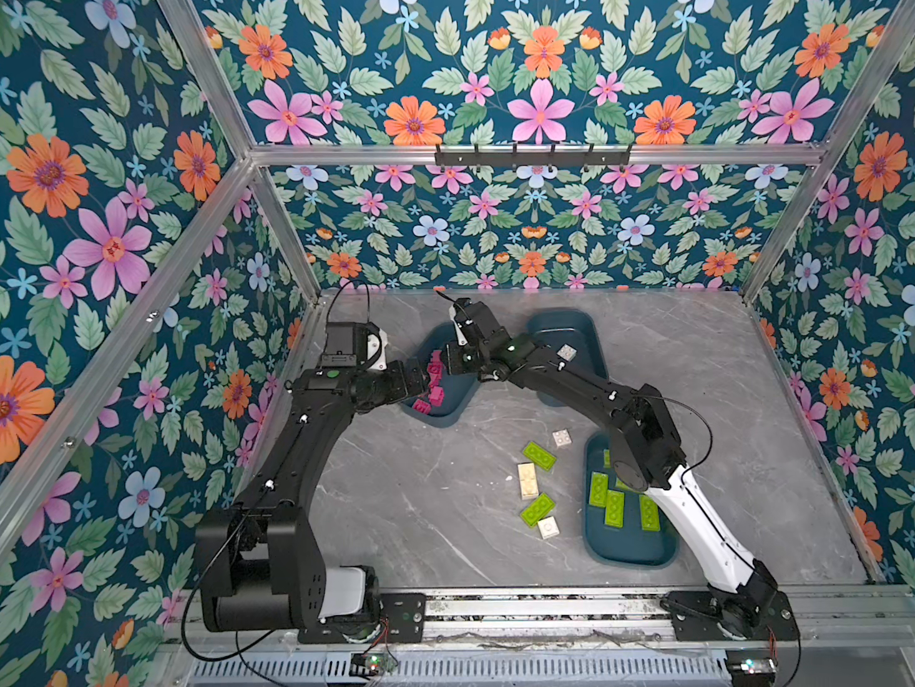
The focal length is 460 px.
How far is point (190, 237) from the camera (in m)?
0.77
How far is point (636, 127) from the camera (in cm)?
92.2
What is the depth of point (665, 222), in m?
1.10
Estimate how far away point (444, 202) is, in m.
1.05
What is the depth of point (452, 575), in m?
0.80
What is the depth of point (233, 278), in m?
0.93
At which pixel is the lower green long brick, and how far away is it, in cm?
(543, 504), 87.0 cm
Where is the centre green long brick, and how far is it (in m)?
(600, 488), 0.884 m
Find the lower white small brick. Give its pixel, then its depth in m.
(548, 528), 0.837 m
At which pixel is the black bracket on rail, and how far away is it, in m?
(515, 160), 0.933 m
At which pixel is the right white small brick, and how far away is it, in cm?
(562, 438), 95.0 cm
